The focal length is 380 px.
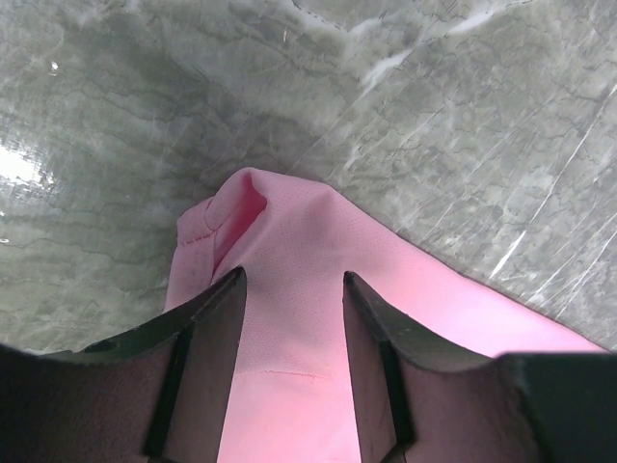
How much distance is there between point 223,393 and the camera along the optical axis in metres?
0.118

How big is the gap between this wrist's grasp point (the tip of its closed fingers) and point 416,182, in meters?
0.069

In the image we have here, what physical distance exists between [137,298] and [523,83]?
0.596 ft

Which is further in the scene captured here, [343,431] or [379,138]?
[343,431]

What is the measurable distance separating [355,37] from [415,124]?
44mm

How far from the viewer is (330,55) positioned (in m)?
0.124

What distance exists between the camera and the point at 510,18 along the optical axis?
0.144 metres

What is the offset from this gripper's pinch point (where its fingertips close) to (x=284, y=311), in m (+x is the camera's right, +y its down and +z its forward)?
(-0.004, 0.017, 0.020)

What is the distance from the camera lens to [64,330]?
5.29 inches

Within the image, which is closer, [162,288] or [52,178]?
[52,178]

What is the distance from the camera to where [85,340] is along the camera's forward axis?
0.139m

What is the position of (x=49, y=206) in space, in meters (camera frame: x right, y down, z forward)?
(-0.078, -0.008, 0.113)

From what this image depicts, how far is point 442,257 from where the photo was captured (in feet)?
0.647

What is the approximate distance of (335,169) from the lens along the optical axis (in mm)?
146

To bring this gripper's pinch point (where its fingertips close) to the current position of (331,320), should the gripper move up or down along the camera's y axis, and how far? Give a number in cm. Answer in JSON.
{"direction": "down", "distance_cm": 2.5}

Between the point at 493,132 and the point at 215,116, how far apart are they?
12.3cm

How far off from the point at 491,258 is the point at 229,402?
0.162 m

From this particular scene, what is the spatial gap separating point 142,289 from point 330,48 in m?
0.107

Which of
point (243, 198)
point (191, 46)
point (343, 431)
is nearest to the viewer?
point (191, 46)

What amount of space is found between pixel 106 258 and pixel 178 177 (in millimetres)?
38

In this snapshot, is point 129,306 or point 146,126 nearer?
point 146,126

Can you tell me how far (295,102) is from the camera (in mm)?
127

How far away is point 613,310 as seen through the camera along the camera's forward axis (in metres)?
0.323

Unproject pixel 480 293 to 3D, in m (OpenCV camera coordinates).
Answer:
(0.103, 0.035, 0.223)

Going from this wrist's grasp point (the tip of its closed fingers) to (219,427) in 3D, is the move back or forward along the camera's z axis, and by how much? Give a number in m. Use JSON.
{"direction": "back", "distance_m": 0.036}

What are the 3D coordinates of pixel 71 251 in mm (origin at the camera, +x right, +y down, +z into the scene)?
(-77, 6, 122)

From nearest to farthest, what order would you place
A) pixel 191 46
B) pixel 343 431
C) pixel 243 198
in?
pixel 191 46 → pixel 243 198 → pixel 343 431
